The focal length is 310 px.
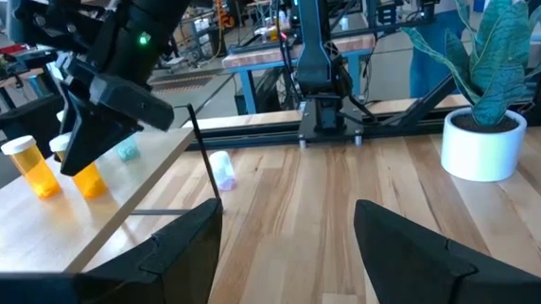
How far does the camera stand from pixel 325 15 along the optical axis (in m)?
0.517

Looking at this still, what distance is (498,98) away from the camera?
388mm

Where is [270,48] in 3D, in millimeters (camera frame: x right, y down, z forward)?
(-3, -564, 1687)

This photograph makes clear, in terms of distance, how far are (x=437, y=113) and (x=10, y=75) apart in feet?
13.555

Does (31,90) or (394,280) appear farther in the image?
(31,90)

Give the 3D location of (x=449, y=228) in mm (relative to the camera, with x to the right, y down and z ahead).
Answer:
(220, 93, 373)

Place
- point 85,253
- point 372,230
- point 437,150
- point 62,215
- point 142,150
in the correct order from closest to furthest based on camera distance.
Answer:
point 372,230 < point 85,253 < point 62,215 < point 142,150 < point 437,150

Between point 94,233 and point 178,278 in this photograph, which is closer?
point 178,278

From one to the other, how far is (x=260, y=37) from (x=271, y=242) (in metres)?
1.727

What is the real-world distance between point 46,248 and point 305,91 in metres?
0.468

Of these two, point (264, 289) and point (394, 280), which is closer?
point (394, 280)

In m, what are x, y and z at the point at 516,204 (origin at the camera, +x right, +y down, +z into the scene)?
(0.314, 0.067, 0.388)

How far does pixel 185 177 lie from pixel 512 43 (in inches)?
21.14

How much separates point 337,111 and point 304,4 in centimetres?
20.5

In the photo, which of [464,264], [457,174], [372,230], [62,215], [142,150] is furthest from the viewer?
[457,174]

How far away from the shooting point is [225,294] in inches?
13.65

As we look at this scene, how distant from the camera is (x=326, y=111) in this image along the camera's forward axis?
606 mm

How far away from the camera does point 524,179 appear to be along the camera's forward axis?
424 millimetres

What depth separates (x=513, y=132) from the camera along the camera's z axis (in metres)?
0.400

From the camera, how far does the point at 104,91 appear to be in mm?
241

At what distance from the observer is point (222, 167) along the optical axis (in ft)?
1.726

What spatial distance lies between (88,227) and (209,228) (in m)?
0.226

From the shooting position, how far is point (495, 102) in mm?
394
